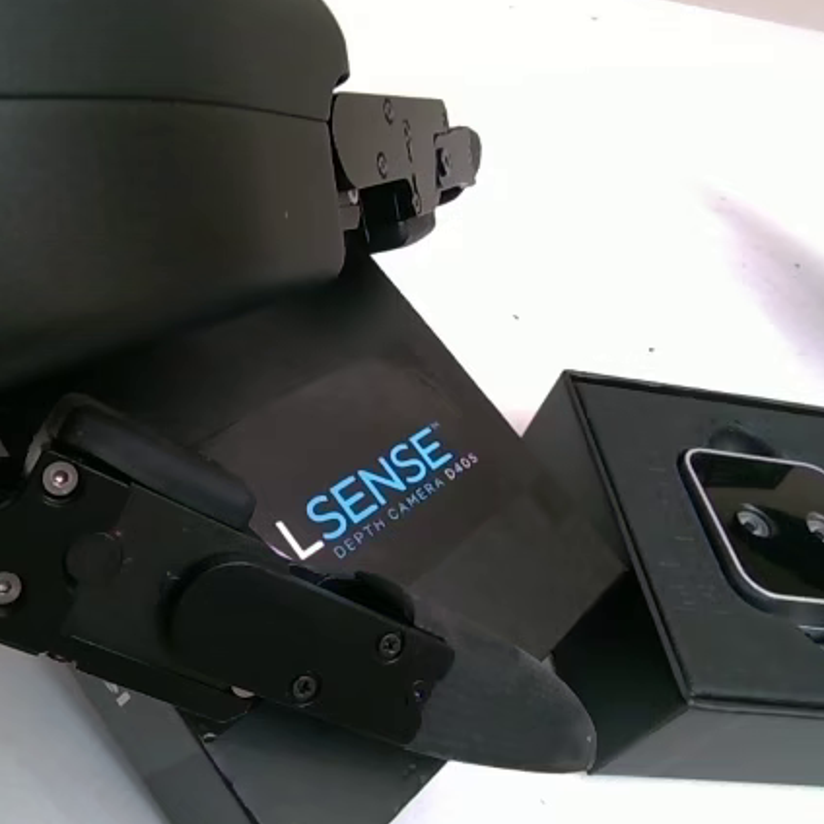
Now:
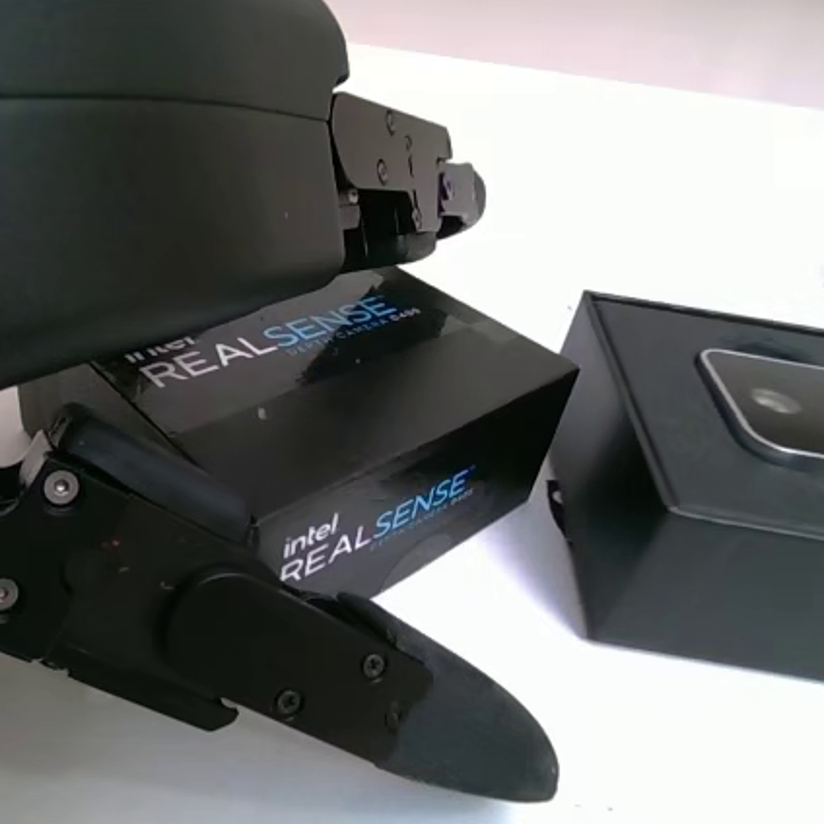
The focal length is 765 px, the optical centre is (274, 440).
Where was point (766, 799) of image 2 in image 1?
out of view
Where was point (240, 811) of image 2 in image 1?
out of view
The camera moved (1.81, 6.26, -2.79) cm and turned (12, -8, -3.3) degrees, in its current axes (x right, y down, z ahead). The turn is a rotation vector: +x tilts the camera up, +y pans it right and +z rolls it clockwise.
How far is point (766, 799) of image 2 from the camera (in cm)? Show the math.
Match in image 1: out of view, so can't triangulate
Depth by eye ~ 14.1 cm
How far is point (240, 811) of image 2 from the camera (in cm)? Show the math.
Match in image 1: out of view, so can't triangulate
Depth by eye ~ 13.3 cm
